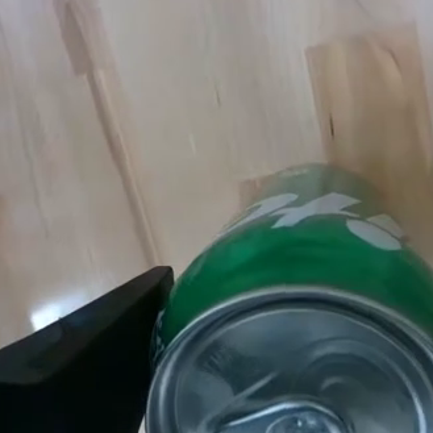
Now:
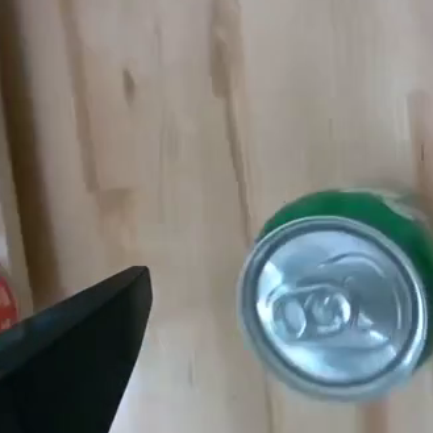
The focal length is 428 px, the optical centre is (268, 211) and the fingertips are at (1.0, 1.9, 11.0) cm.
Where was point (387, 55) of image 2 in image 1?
[277, 3]
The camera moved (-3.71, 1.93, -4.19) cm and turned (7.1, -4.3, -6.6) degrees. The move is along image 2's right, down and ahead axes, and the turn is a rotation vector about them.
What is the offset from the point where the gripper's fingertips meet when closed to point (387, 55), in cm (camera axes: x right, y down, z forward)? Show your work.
Match in image 1: (277, 3)
Lens distortion: small
Without the rotation = (277, 3) rotated by (-7.1, 4.3, 6.6) degrees = (328, 68)
Disparity in x = 328 - 387 = -59 px
Pixels from centre = 328 - 268 = 60 px
Depth = (focal length * move right - pixels from centre * move ahead) / disparity = (428 * (-3.71) - 60 * (-4.19)) / (-59) = (-1587.88 - (-251.4)) / (-59) = -1336.48 / (-59) = 22.7 cm
Right of the camera = (x - centre x) * depth / focal length = (387 - 268) * 22.7 / 428 = 6.3 cm
Down from the camera = (y - centre y) * depth / focal length = (55 - 211) * 22.7 / 428 = -8.3 cm
From the fingertips = (right, down, depth) - fingertips = (6.3, -8.3, 22.7) - (1.0, 1.9, 11.0) = (5.3, -10.2, 11.7) cm
If I closed now, would that point be between the fingertips? no
